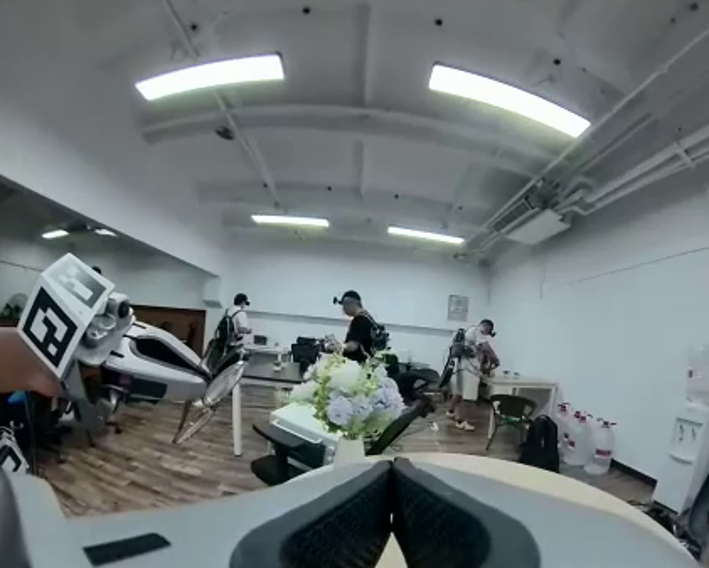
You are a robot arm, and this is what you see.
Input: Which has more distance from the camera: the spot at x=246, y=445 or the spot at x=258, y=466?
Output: the spot at x=246, y=445
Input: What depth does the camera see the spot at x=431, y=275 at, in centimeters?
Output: 487 cm
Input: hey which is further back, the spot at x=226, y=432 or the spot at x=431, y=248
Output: the spot at x=431, y=248
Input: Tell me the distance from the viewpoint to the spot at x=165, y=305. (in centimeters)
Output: 453 cm
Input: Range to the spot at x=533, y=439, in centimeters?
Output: 175 cm
